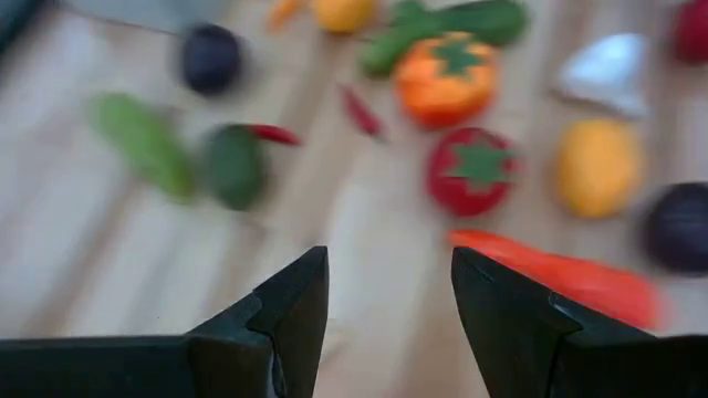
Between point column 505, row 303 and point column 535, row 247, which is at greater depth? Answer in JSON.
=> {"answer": "point column 535, row 247"}
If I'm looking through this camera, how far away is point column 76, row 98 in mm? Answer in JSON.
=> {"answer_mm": 362}
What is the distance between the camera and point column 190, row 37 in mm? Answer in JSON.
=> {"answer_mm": 309}
